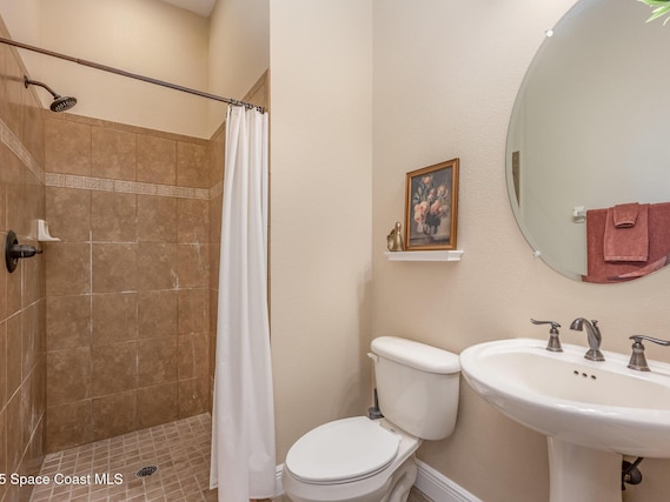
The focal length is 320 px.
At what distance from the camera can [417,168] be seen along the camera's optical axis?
162 cm

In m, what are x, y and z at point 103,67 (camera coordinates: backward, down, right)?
(-1.32, -0.75, -0.94)

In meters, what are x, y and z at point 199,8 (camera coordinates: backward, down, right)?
(-2.55, -1.92, -1.07)

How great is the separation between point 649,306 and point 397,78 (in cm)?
149

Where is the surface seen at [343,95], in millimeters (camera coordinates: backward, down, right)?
(-1795, -871, 48)

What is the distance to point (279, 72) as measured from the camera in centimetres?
160

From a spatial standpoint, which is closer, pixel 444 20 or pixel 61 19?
pixel 444 20

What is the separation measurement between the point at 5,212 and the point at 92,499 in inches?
57.1

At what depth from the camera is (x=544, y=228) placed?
1.14m

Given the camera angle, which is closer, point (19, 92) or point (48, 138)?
point (19, 92)

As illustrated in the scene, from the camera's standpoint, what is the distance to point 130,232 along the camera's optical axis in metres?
2.18

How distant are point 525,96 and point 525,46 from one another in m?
0.19

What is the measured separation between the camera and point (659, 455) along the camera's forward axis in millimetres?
616

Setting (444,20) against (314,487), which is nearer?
(314,487)

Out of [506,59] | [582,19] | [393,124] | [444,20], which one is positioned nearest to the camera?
[582,19]

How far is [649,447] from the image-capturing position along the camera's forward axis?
61cm

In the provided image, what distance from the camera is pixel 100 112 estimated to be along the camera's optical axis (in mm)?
2151

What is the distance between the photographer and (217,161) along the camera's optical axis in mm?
2275

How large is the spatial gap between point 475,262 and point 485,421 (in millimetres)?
653

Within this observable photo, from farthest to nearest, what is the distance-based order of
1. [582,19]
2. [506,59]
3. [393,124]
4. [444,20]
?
[393,124] → [444,20] → [506,59] → [582,19]

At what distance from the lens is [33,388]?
1659 millimetres

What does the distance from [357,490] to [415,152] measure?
1482mm

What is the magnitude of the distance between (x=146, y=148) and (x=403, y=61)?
1790 millimetres
